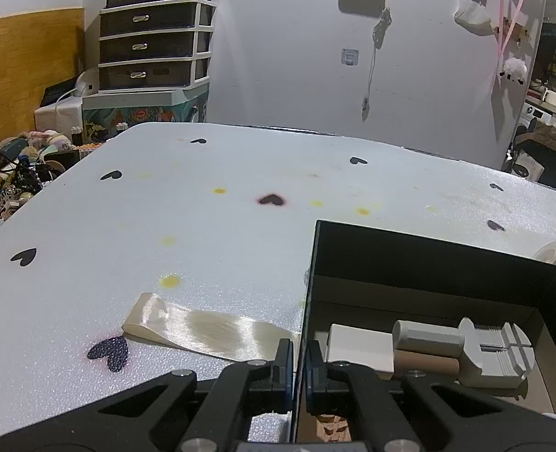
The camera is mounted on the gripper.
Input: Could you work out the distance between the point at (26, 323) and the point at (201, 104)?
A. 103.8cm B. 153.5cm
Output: A
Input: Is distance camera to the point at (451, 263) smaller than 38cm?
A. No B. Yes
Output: B
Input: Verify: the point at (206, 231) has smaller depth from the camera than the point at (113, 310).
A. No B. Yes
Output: A
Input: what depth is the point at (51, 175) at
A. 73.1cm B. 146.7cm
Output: A
